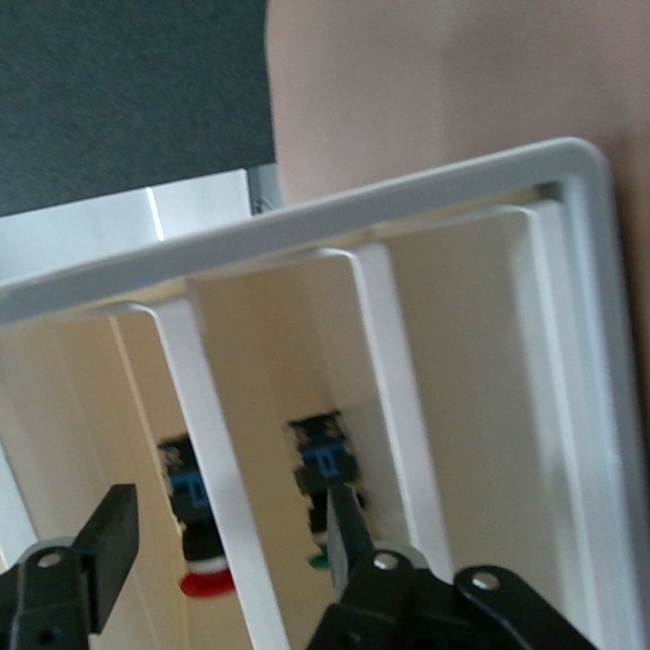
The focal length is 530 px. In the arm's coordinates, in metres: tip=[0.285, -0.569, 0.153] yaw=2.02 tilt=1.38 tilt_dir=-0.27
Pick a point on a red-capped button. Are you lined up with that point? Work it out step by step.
Red-capped button: pixel (194, 523)
Spot straight below the gripper: (617, 406)
Error right in the picture ≈ -0.038 m
Error up in the picture ≈ -0.097 m
Picture right, in the arm's axes = (cos(yaw), sin(yaw)) = (cos(2.02), sin(2.02)) = (-0.434, 0.901)
Picture up, in the arm's axes = (-sin(yaw), cos(yaw)) = (-0.901, -0.434)
Move = error right * picture right + error up * picture up = -0.038 * (-0.434, 0.901) + (-0.097) * (-0.901, -0.434) = (0.104, 0.008) m
Goal = tip + move = (0.285, -0.569) + (0.104, 0.008) = (0.389, -0.561) m
Length of the move = sqrt(0.104^2 + 0.008^2) = 0.104 m
Lined up (within 0.02 m)? 0.104 >= 0.02, so no
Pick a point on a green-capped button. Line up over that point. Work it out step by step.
Green-capped button: pixel (322, 473)
Spot straight below the gripper: (617, 406)
Error right in the picture ≈ -0.045 m
Error up in the picture ≈ -0.102 m
Picture right, in the arm's axes = (cos(yaw), sin(yaw)) = (cos(2.02), sin(2.02)) = (-0.434, 0.901)
Picture up, in the arm's axes = (-sin(yaw), cos(yaw)) = (-0.901, -0.434)
Move = error right * picture right + error up * picture up = -0.045 * (-0.434, 0.901) + (-0.102) * (-0.901, -0.434) = (0.111, 0.004) m
Goal = tip + move = (0.285, -0.569) + (0.111, 0.004) = (0.396, -0.565) m
Length of the move = sqrt(0.111^2 + 0.004^2) = 0.111 m
Lined up before moving (within 0.02 m)? 0.111 >= 0.02, so no
